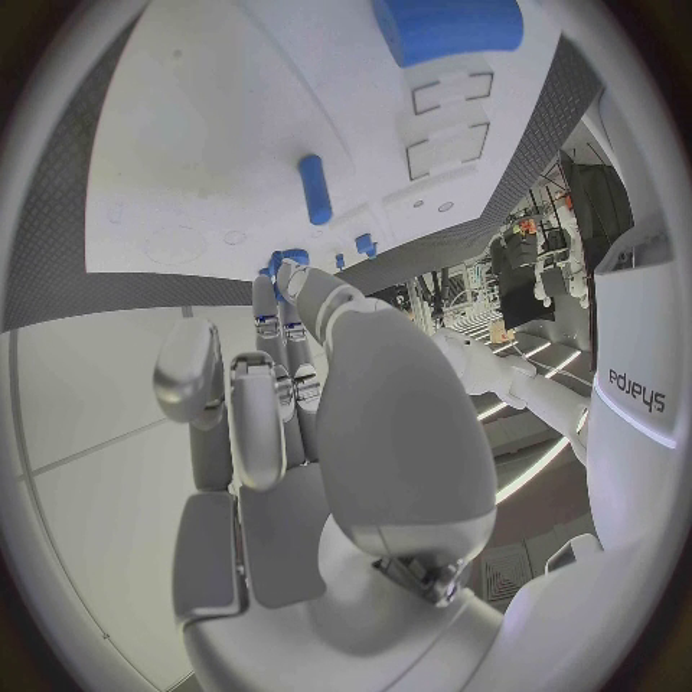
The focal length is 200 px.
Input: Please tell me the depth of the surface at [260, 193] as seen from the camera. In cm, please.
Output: That's 13.0 centimetres.
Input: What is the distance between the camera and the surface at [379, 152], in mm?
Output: It's about 115 millimetres away.
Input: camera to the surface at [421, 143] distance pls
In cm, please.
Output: About 10.6 centimetres.
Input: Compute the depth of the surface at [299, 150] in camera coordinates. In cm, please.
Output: About 10.3 centimetres.
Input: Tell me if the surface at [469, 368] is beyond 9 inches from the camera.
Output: yes
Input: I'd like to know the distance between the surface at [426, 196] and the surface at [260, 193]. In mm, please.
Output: Looks like 173 millimetres.
